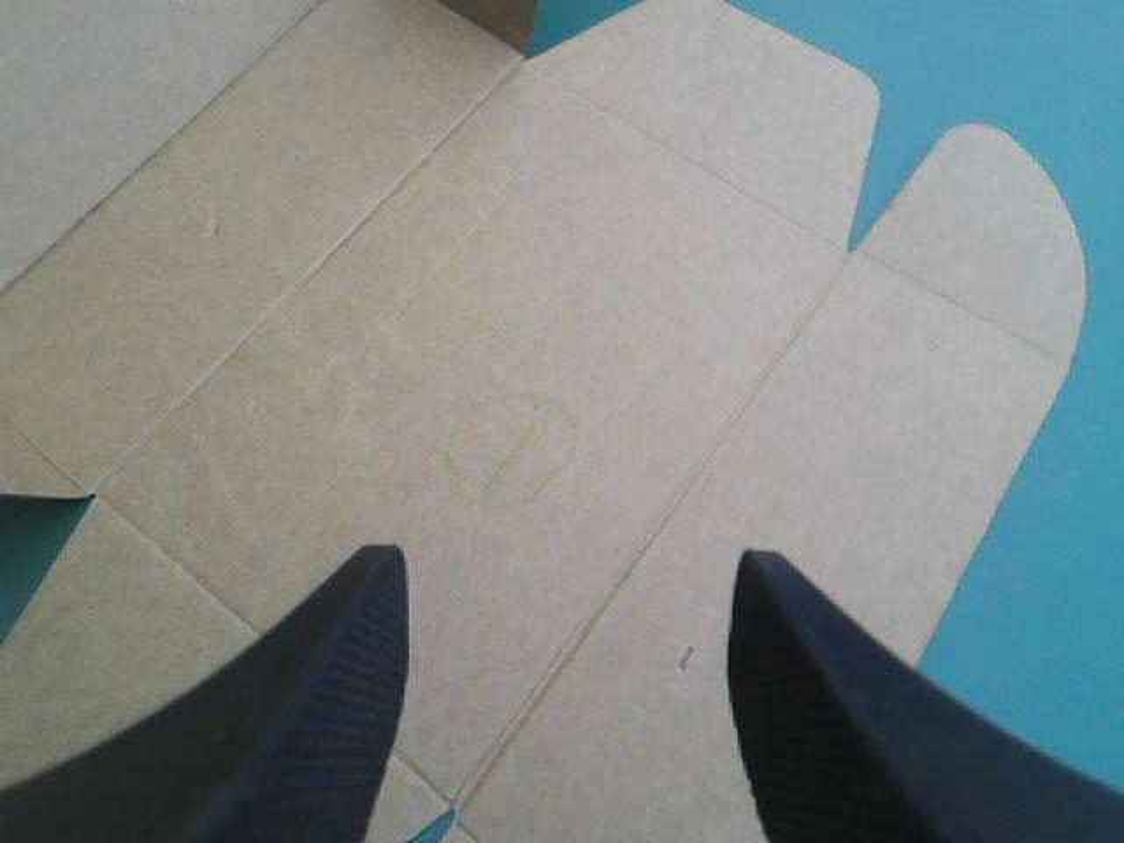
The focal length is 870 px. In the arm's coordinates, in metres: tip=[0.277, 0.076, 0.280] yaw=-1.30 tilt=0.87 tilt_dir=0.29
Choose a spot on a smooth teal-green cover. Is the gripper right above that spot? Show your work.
Smooth teal-green cover: at (37, 525)
Spot straight below the gripper: (572, 761)
Gap right in the picture ~ -0.201 m
Gap up in the picture ~ 0.077 m
Picture right, in the arm's axes = (cos(yaw), sin(yaw)) = (cos(-1.30), sin(-1.30)) = (0.267, -0.964)
Picture up, in the arm's axes = (-sin(yaw), cos(yaw)) = (0.964, 0.267)
Move = gap right * picture right + gap up * picture up = -0.201 * (0.267, -0.964) + 0.077 * (0.964, 0.267) = (0.021, 0.214) m
New position = tip + move = (0.277, 0.076) + (0.021, 0.214) = (0.298, 0.290) m
Distance to move = sqrt(0.021**2 + 0.214**2) = 0.215 m
Lined up (within 0.02 m)? 0.215 >= 0.02, so no
